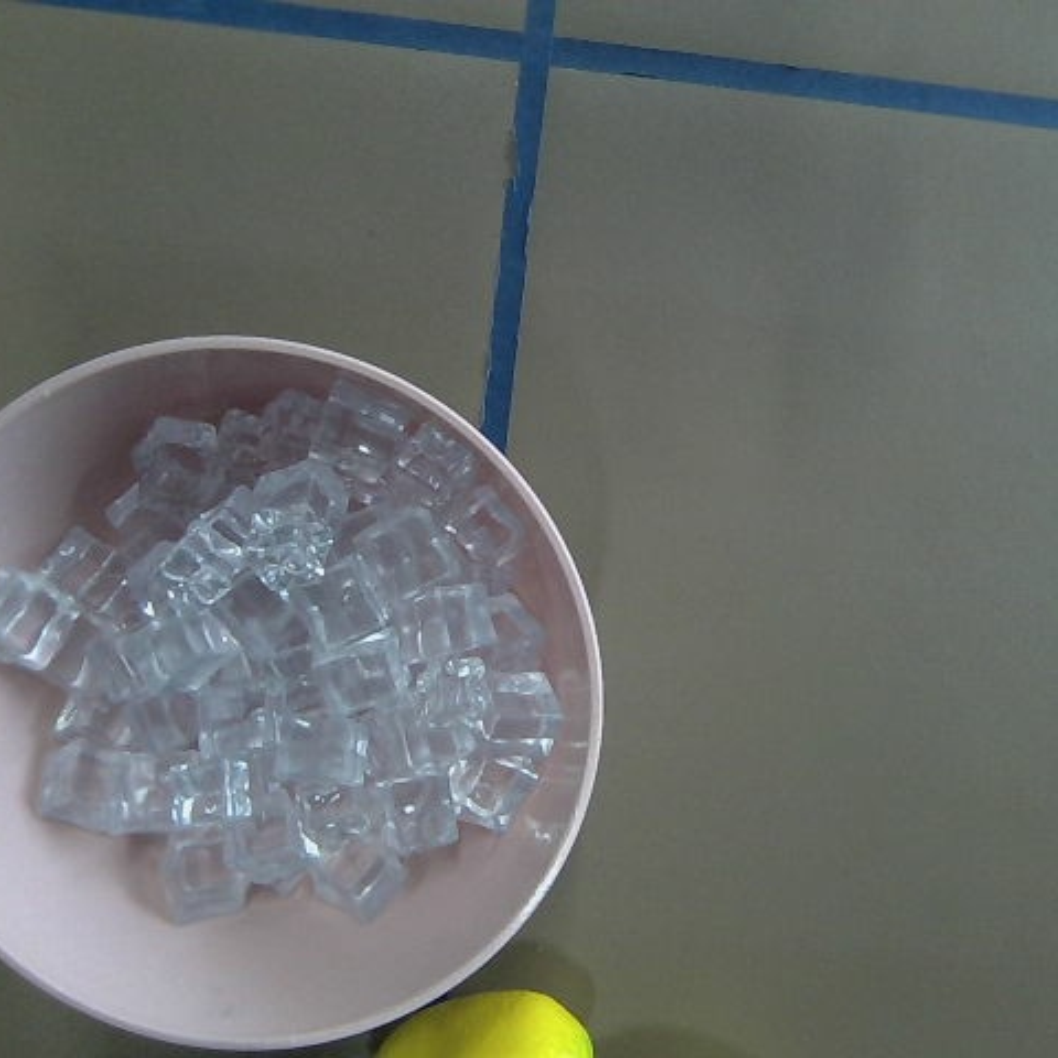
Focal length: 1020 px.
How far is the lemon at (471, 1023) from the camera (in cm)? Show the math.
Physical size ≈ 6.5 cm
Opposite edges: (402, 1023), (580, 1023)
Apparent size = 580 - 402 = 178 px
Distance = focal length * physical size / apparent size = 1020 * 6.5 / 178 = 37.2 cm
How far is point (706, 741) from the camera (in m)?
0.382
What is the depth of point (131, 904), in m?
0.330
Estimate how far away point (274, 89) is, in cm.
35.7
